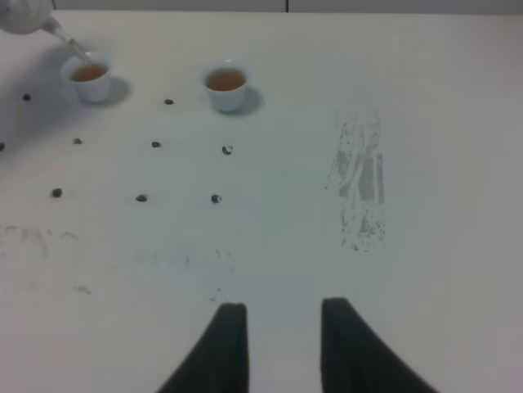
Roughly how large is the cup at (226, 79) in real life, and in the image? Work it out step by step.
True size ≈ 5.5 cm
Endpoints: (218, 62), (239, 107)
Size in the image = √((239 - 218)² + (107 - 62)²) = 50 px
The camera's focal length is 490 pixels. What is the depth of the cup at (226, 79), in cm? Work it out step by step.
Distance from the camera = focal length · true size / size in the image = 490 · 5.5 / 50 = 53.9 cm
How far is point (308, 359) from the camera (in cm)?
37.3
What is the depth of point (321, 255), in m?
0.432
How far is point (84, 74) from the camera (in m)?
0.573
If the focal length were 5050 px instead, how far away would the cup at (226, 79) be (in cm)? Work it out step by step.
Distance from the camera = focal length · true size / size in the image = 5050 · 5.5 / 50 = 555.5 cm
